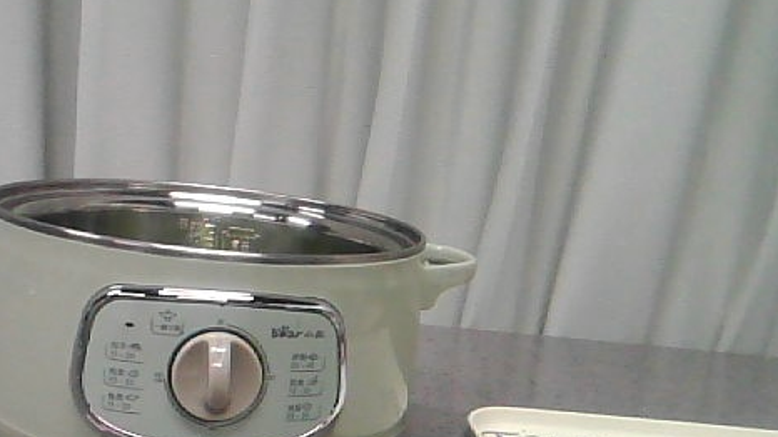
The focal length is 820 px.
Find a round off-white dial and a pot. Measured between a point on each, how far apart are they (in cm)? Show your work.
Round off-white dial: at (216, 371), depth ≈ 33.8 cm
Pot: at (191, 346), depth ≈ 34.3 cm
Offset in the image plane ≈ 1.5 cm
Depth offset = 34.3 − 33.8 = 0.5 cm
Distance = √(offset in the image plane² + depth offset²) = √(1.5² + 0.5²) = 1.6 cm
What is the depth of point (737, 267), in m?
0.826
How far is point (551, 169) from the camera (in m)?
0.793
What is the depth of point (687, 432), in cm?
56.7
